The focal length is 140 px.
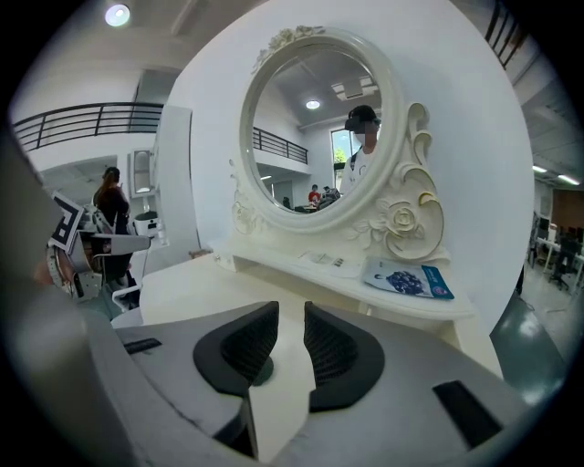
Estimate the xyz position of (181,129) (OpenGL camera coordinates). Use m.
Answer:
(-0.876, 0.818, -0.765)

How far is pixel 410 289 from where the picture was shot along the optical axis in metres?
0.161

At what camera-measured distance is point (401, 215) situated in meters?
0.210

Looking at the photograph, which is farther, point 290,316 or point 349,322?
point 290,316

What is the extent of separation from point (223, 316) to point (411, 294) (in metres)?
0.234

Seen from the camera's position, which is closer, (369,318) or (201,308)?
(369,318)

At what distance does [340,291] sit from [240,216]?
432 mm

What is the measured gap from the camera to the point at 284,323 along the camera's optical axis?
238mm

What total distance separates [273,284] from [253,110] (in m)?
0.615

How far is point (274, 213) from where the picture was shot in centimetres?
40.8

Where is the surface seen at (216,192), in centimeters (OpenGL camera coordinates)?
(-39.3, 20.9, -65.9)

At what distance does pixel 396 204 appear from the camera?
216 mm

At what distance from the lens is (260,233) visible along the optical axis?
485mm

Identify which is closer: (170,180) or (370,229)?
(370,229)

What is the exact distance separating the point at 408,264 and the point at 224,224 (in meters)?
0.739

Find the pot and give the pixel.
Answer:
[263, 370]

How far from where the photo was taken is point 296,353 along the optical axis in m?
0.174

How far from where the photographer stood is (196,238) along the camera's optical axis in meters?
1.027
